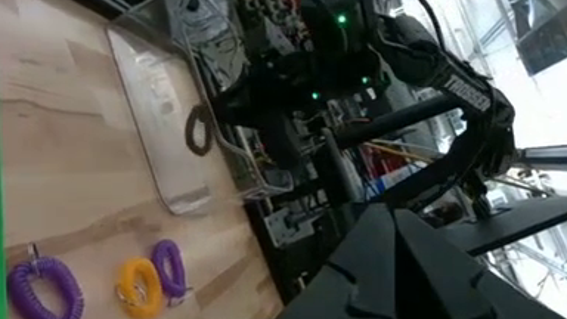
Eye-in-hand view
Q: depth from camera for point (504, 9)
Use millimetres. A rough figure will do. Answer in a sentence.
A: The camera's distance to point (504, 9) comes out to 3483 millimeters.
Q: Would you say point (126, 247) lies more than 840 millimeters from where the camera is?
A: no
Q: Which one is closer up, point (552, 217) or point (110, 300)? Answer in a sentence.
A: In this photo, of point (552, 217) and point (110, 300), the one closer to the camera is point (110, 300).
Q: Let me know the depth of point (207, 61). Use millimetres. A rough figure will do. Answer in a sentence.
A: Along the camera's viewing axis, point (207, 61) is 663 millimeters out.
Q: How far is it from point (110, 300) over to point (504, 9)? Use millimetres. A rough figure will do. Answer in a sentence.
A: The real-world distance between point (110, 300) and point (504, 9) is approximately 3799 millimeters.
